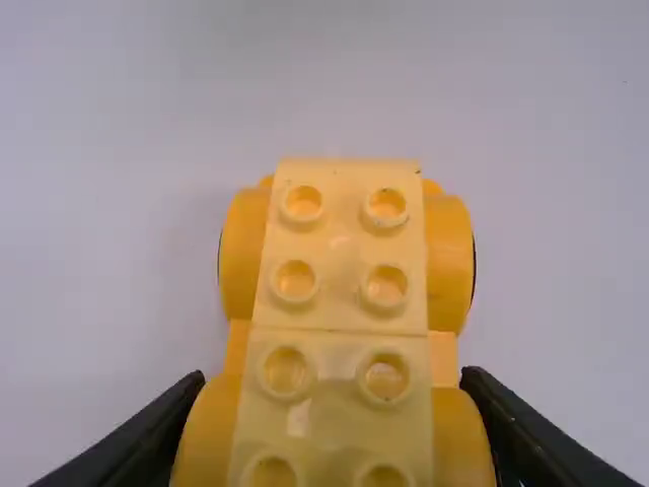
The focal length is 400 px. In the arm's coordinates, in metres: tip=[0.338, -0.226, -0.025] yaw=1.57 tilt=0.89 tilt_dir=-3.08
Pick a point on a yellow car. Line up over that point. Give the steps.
Yellow car: at (341, 254)
Spot straight below the gripper: (335, 391)
Error right in the picture ~ 0.003 m
Error up in the picture ~ 0.022 m
Picture right, in the arm's axes = (cos(yaw), sin(yaw)) = (cos(1.57), sin(1.57)) = (0.001, 1.000)
Picture up, in the arm's axes = (-sin(yaw), cos(yaw)) = (-1.000, 0.001)
Move = error right * picture right + error up * picture up = 0.003 * (0.001, 1.000) + 0.022 * (-1.000, 0.001) = (-0.022, 0.003) m
Goal = tip + move = (0.338, -0.226) + (-0.022, 0.003) = (0.316, -0.223) m
Distance to move = sqrt((-0.022)**2 + 0.003**2) = 0.022 m
Lined up already (within 0.02 m)? 0.022 >= 0.02, so no
